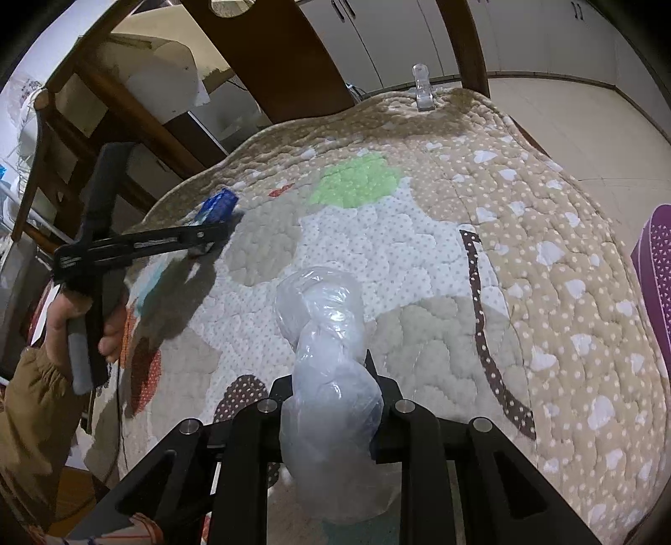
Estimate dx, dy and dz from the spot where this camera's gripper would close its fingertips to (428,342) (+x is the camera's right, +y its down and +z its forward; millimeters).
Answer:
(49, -10, -6)

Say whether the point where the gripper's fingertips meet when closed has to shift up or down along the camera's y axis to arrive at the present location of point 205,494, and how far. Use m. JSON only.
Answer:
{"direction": "down", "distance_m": 0.023}

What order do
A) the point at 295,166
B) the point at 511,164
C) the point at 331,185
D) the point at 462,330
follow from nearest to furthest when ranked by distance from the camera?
the point at 462,330 < the point at 511,164 < the point at 331,185 < the point at 295,166

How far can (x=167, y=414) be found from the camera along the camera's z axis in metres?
0.18

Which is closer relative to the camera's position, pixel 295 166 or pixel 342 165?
pixel 342 165

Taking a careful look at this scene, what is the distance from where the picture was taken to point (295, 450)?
6.4 centimetres

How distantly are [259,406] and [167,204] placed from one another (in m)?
0.34

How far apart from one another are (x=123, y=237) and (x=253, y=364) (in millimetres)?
137

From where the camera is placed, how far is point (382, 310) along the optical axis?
0.470ft

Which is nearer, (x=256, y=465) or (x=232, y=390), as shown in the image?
(x=256, y=465)

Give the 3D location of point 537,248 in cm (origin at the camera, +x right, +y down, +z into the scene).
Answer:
(12.0, -2.4, 11.2)

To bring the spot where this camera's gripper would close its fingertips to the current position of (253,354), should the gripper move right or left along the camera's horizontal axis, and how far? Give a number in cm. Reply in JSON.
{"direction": "left", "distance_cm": 5.5}

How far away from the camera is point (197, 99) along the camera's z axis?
237mm

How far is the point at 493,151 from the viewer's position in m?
0.15

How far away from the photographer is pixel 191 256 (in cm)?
27.4

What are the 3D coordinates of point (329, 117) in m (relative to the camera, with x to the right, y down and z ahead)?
(-0.001, -0.185, 0.233)

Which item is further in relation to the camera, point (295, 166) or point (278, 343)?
point (295, 166)

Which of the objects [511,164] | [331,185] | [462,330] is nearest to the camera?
[462,330]

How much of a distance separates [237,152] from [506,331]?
12.33 inches

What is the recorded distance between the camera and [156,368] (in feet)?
0.70

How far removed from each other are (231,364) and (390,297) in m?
0.12

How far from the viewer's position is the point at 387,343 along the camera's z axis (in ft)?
0.44

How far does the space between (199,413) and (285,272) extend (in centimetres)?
13.1

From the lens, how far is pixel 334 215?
197mm

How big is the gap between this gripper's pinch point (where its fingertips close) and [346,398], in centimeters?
5.8

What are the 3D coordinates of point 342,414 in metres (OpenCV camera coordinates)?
(0.003, 0.037, 0.069)

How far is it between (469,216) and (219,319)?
20.5 cm
